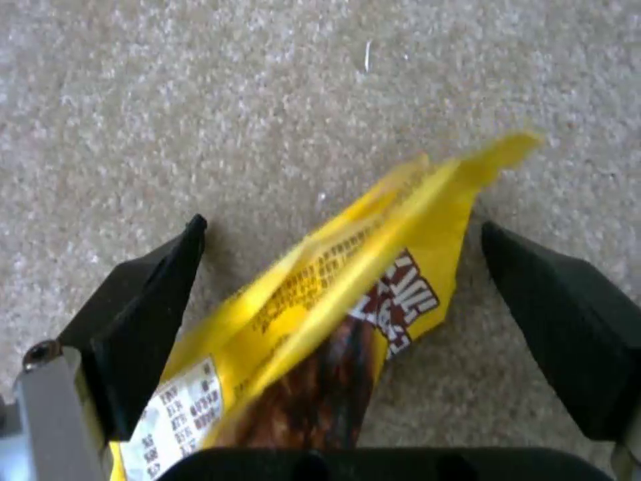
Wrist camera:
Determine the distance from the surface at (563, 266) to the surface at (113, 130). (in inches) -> 7.2
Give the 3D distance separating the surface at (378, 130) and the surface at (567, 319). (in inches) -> 3.4
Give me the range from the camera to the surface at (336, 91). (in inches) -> 5.6
